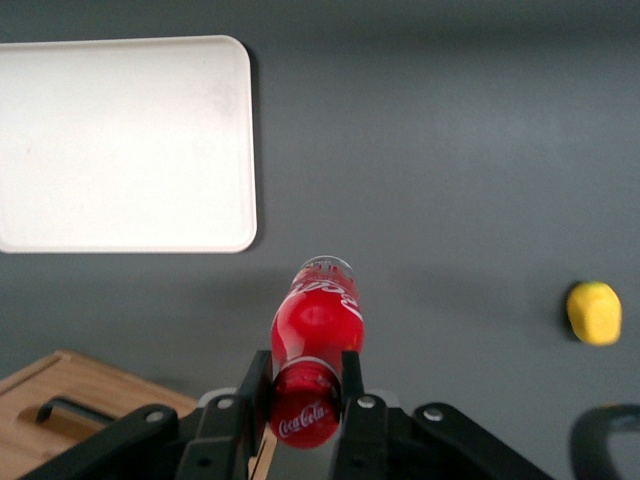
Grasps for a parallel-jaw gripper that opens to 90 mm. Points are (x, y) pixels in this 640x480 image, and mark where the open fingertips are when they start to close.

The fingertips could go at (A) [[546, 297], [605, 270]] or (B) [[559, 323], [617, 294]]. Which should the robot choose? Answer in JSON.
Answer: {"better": "B", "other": "slips"}

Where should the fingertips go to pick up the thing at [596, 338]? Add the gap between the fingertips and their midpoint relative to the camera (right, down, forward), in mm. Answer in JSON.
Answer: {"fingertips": [[577, 341], [595, 275]], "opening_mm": 90, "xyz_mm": [334, 88, 487]}

